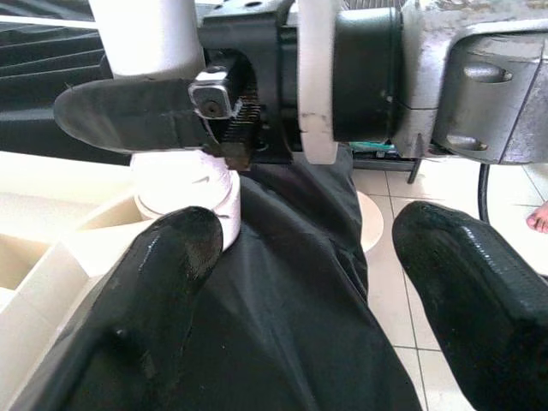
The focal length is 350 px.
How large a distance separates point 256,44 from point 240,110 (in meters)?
0.02

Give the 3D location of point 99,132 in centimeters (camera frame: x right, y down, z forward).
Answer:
(-6.4, -2.7, 12.5)

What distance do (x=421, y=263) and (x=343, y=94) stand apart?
0.05m

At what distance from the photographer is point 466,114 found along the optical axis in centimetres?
9.3

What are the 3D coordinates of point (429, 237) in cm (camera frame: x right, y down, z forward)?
(3.5, 0.7, 8.0)

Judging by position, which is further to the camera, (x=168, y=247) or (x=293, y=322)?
(x=293, y=322)

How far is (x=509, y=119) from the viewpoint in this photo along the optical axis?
0.283ft

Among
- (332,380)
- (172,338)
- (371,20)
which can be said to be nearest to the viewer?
(172,338)

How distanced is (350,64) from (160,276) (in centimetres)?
7.1

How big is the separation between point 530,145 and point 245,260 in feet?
0.53

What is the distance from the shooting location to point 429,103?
0.09 meters

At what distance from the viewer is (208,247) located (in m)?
0.09

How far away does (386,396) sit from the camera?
0.17 m

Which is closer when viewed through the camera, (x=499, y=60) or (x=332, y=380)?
(x=499, y=60)

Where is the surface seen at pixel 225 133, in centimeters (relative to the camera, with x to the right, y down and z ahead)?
(-1.7, -2.4, 11.2)

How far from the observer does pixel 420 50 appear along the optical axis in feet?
0.29

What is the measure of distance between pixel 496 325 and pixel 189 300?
5.9 cm

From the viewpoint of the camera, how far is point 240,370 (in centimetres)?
16.8

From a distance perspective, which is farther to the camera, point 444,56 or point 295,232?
point 295,232

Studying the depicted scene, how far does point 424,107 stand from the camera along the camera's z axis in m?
0.09

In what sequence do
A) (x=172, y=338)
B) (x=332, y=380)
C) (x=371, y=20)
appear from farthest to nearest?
(x=332, y=380) → (x=371, y=20) → (x=172, y=338)

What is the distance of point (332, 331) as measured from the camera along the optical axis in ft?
0.62
